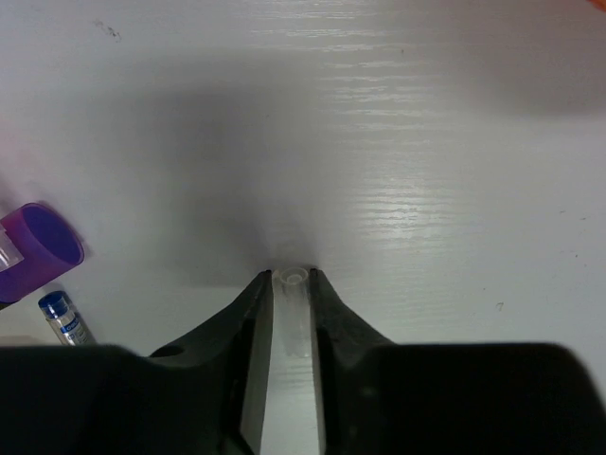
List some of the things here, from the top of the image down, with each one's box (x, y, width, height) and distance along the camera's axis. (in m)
1. purple plastic cup: [0, 203, 84, 100]; 0.127 m
2. small vial with blue cap: [39, 291, 53, 55]; 0.152 m

